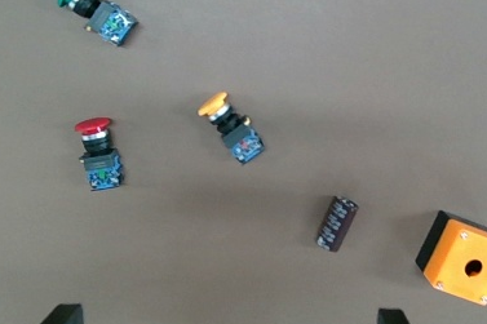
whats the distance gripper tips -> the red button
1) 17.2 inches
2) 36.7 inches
1
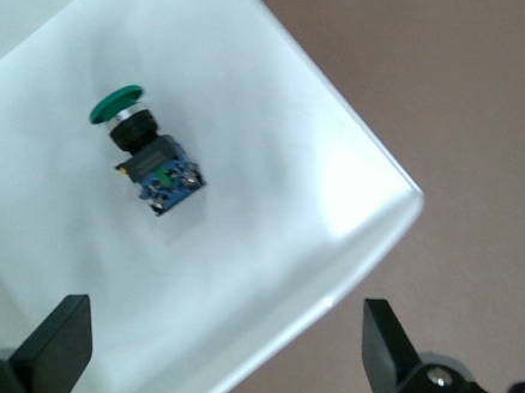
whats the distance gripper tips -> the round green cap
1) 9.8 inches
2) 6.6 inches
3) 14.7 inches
2
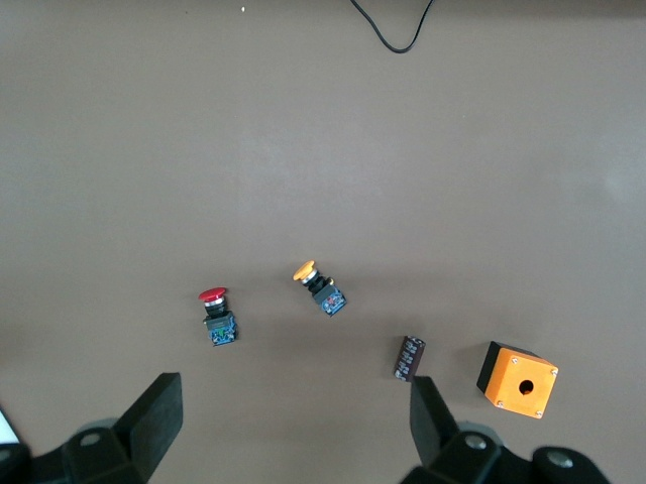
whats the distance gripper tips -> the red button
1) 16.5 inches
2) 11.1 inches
1
